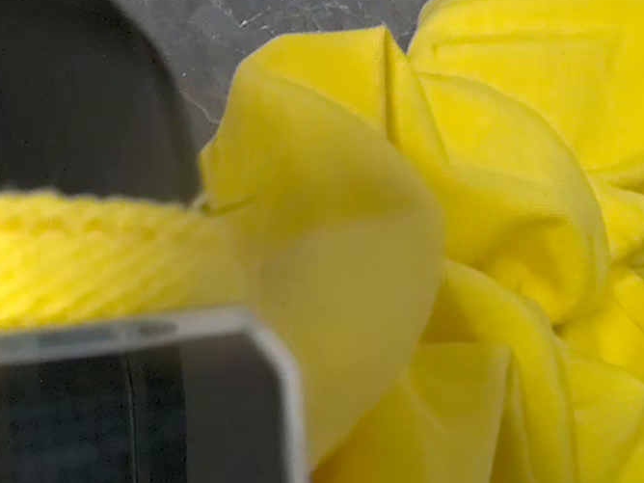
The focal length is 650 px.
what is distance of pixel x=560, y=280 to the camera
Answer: approx. 34.3 cm
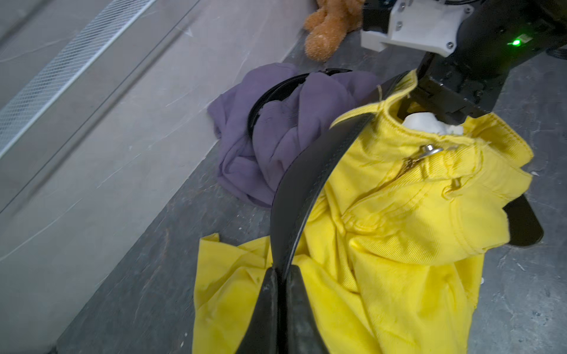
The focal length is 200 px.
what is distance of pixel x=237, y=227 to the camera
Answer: approx. 40.5 cm
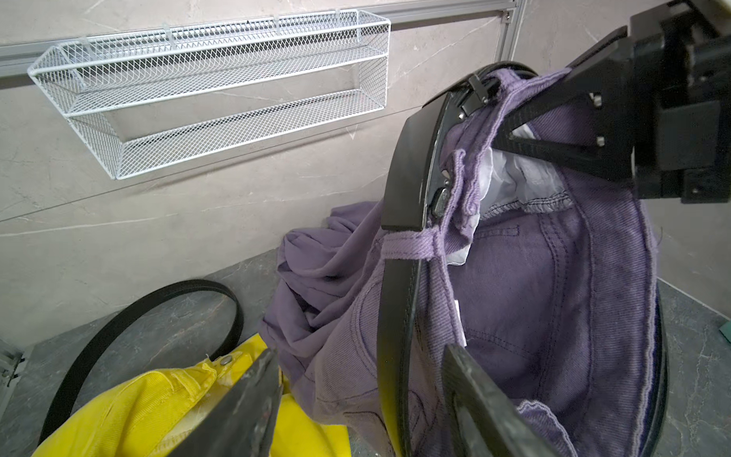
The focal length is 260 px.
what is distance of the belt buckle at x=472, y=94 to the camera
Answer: approx. 12.7 cm
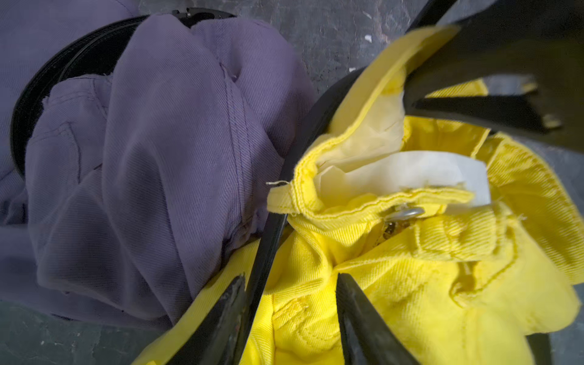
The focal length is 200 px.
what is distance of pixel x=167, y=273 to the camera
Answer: approx. 12.0 cm
